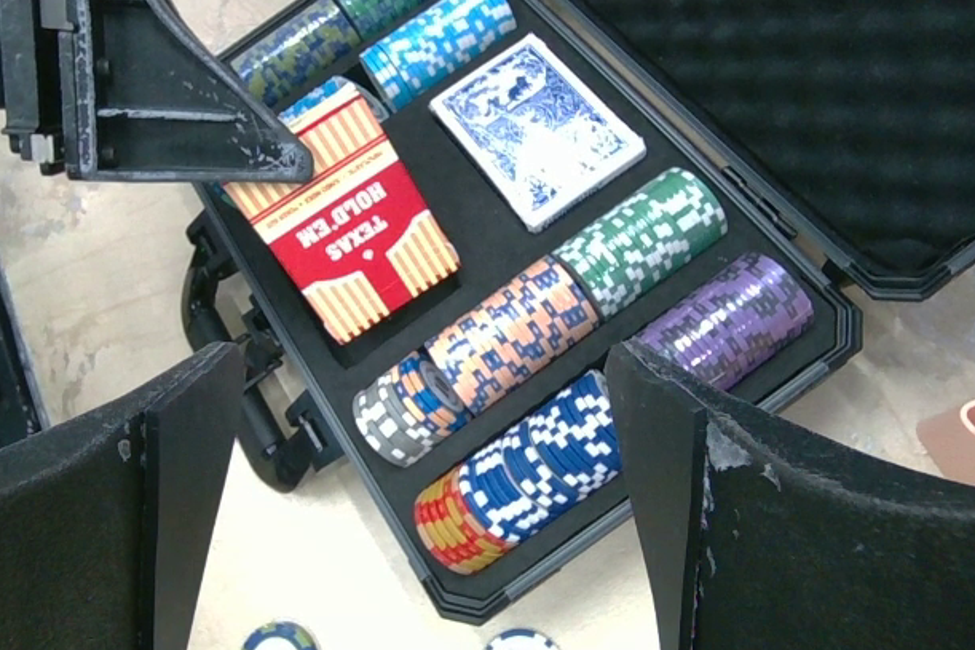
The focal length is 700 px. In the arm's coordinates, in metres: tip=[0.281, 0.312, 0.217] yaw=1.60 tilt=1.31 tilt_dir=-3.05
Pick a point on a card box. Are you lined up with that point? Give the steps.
Card box: pixel (356, 232)
Where the gripper would land if it went straight down: (509, 458)
Offset right in the image ≈ -0.055 m
Offset up in the image ≈ 0.090 m
Image right, in the arm's axes = (cos(yaw), sin(yaw)) = (cos(1.60), sin(1.60)) = (-0.029, 1.000)
Image up, in the arm's axes = (-sin(yaw), cos(yaw)) = (-1.000, -0.029)
Move = offset right × image right + offset up × image up = -0.055 × (-0.029, 1.000) + 0.090 × (-1.000, -0.029) = (-0.088, -0.058) m
Goal = tip + move = (0.281, 0.312) + (-0.088, -0.058) = (0.193, 0.254) m
Length of the move = √((-0.088)² + (-0.058)²) = 0.105 m
Lined up (within 0.02 m)? 0.105 ≥ 0.02, so no
